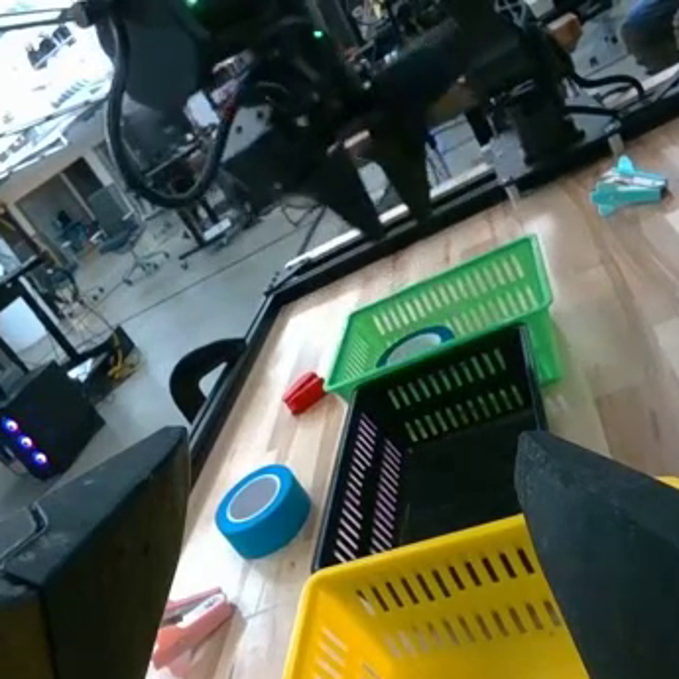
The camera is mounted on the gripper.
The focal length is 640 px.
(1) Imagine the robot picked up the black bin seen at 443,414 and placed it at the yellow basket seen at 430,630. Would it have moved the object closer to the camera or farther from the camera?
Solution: closer
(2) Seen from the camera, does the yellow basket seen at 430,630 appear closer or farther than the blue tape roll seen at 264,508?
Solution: closer
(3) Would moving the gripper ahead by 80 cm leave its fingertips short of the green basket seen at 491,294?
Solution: No.
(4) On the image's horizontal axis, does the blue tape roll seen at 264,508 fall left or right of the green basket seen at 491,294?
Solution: left
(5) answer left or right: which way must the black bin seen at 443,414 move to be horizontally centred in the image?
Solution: left
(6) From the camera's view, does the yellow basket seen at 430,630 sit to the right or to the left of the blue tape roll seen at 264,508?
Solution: right
